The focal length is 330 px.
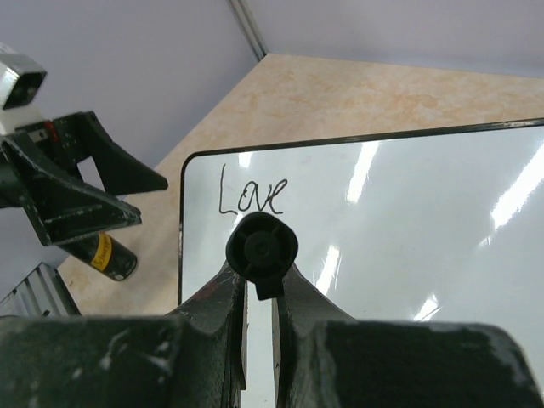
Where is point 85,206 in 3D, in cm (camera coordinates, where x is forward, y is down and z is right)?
(29.5, 0.0, -16.6)

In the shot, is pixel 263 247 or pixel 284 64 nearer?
pixel 263 247

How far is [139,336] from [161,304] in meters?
0.526

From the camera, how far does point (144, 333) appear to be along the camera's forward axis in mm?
34

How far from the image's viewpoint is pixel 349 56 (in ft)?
2.309

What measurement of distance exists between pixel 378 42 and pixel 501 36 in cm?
20.9

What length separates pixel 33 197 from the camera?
28.1cm

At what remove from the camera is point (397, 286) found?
0.273 metres

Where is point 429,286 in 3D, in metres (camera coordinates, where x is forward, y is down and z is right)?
(0.261, 0.062, 0.124)

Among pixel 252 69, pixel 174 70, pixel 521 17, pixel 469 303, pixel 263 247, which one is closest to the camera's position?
pixel 263 247

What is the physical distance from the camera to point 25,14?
554 mm

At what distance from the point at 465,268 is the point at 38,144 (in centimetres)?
38.9

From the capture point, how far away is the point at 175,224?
2.007 feet

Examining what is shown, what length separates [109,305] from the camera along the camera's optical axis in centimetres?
56.0

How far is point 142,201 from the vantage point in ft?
2.291

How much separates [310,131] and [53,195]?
17.10 inches

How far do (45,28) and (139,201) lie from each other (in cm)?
34.7

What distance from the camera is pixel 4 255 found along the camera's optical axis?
0.659 metres

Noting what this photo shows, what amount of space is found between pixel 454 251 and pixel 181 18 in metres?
0.735

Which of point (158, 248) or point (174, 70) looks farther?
point (174, 70)

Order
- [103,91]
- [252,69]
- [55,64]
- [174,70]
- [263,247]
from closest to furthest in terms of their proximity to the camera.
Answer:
[263,247]
[55,64]
[103,91]
[174,70]
[252,69]

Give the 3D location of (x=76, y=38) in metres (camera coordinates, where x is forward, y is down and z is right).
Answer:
(0.612, -0.313, -0.362)

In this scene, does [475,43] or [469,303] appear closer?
[469,303]
